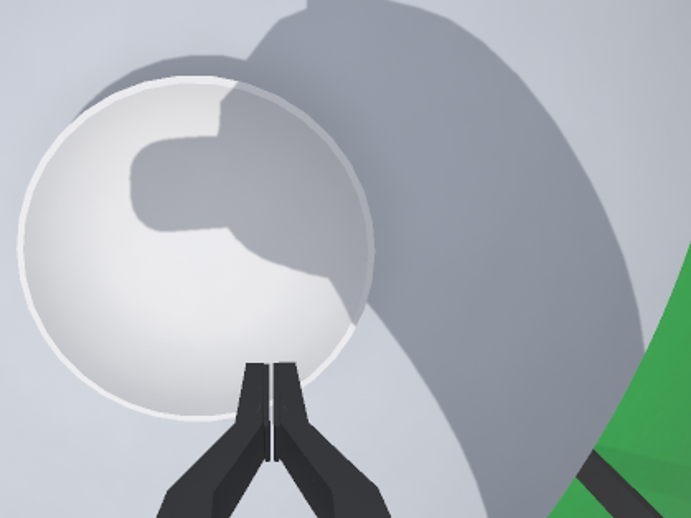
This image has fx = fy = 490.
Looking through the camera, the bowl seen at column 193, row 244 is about 8 inches away.
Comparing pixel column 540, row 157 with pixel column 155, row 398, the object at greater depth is pixel column 540, row 157.
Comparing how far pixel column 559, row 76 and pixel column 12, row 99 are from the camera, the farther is pixel column 559, row 76.
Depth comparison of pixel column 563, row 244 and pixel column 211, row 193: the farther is pixel column 563, row 244.
